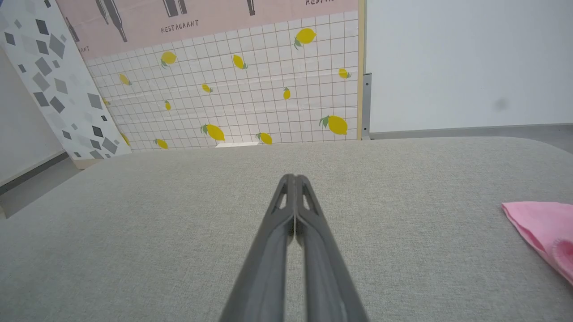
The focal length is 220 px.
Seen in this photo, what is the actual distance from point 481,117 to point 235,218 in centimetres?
118.8

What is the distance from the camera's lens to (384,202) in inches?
11.01

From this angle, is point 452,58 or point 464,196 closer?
point 464,196

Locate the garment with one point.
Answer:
[543,232]

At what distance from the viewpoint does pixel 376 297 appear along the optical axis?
7.47 inches

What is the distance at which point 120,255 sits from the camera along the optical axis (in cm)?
26.9

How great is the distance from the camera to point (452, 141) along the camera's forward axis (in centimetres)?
40.8

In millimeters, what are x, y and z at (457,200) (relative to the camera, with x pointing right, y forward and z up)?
(209, 269, -49)

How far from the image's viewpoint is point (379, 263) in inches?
8.40

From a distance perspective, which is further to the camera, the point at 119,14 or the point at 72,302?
the point at 119,14

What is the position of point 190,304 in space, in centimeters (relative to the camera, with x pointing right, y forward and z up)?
(-9.4, 21.0, -13.9)

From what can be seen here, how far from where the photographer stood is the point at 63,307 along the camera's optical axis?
22.4 centimetres

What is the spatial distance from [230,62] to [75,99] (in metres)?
0.92

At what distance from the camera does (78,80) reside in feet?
3.48

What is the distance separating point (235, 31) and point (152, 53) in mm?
390

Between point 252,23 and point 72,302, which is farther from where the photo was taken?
point 252,23

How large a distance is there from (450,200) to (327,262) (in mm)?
276

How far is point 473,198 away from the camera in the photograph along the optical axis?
0.882 ft
